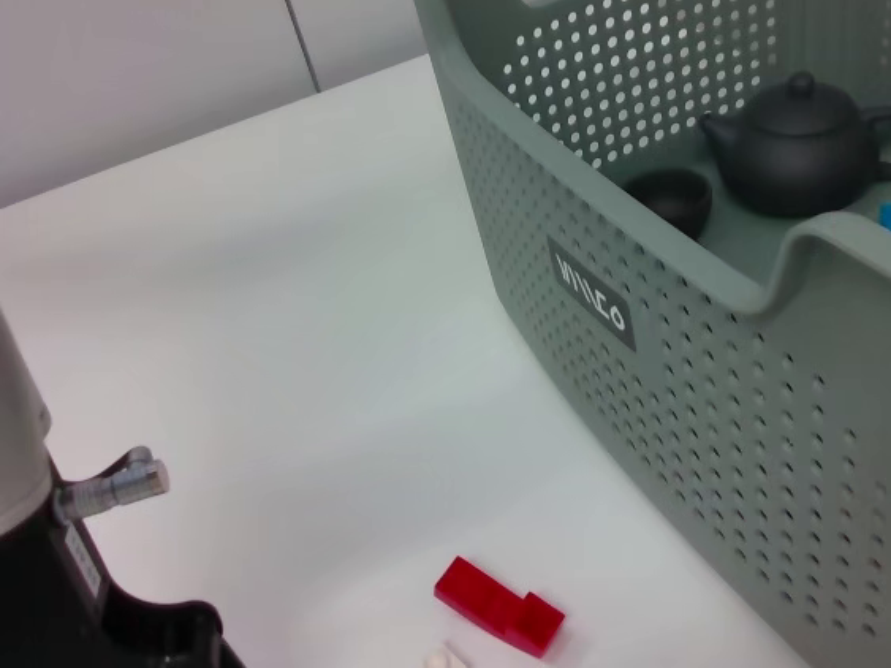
(1) depth check: the red block at pixel 499,607 vs the storage bin at pixel 665,383, which is farther
Solution: My answer is the red block.
(2) How wide must the gripper open to fit around the dark teapot at pixel 807,144? Report lengths in centimeters. No need to be exact.
Solution: Around 9 cm across.
(3) I'm wondering whether the red block at pixel 499,607 is less wide than 0.7 cm.
Solution: Nope
(4) Can you estimate how long the red block at pixel 499,607 is? Report lengths in centimeters. No need to be exact.
Solution: 5 cm or so.
